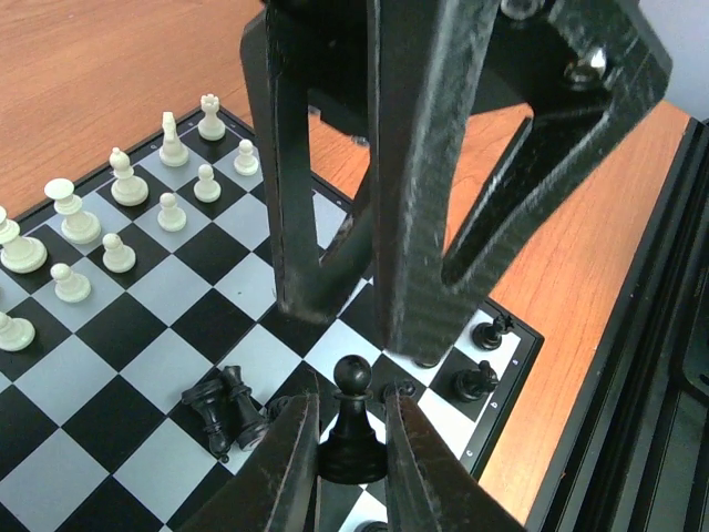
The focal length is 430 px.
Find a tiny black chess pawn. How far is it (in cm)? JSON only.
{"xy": [471, 382], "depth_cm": 23.2}
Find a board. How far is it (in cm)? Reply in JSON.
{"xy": [104, 453], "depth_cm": 19.1}
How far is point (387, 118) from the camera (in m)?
0.071
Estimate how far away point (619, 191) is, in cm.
38.4
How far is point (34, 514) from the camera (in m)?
0.176
